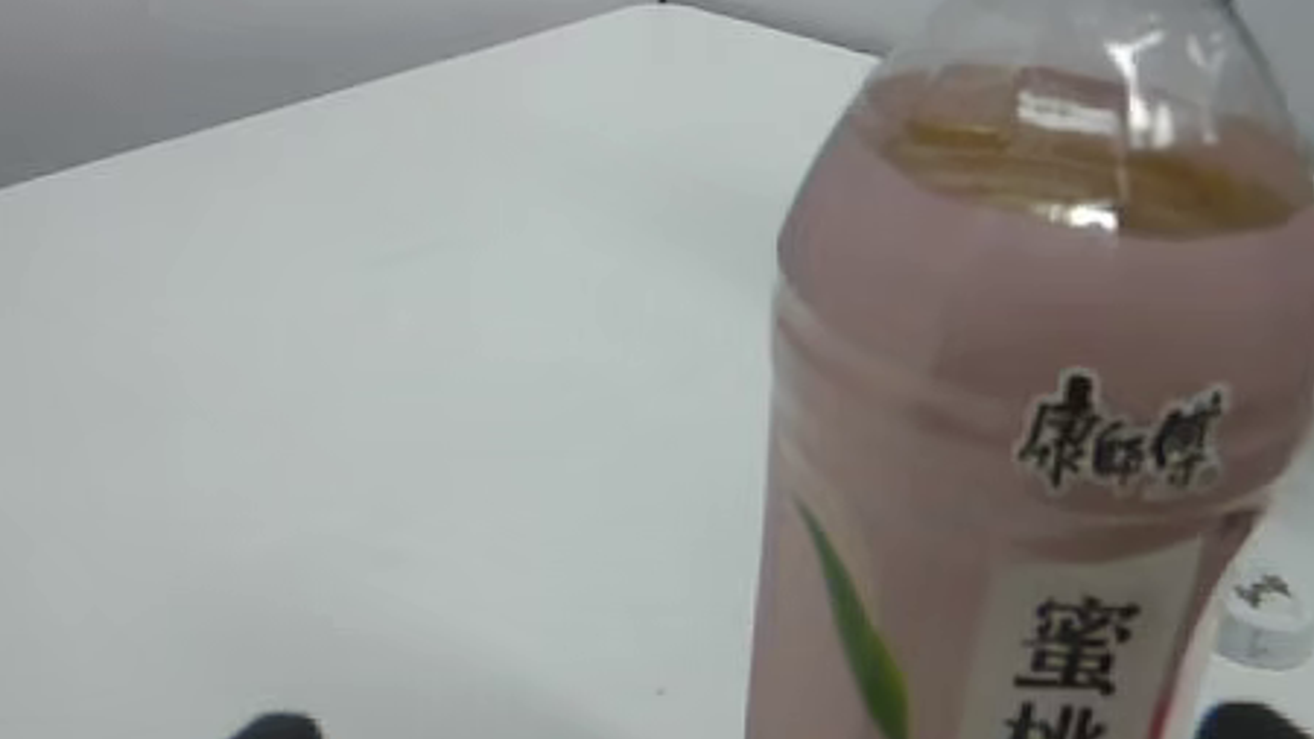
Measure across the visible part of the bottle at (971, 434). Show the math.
Actual size ≈ 5.8 cm
Endpoints: (769, 418), (1292, 461)
Size in the image = sqrt((1292 - 769)^2 + (461 - 418)^2) = 525 px
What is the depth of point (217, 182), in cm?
56.7
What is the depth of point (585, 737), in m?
0.316
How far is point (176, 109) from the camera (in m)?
0.695
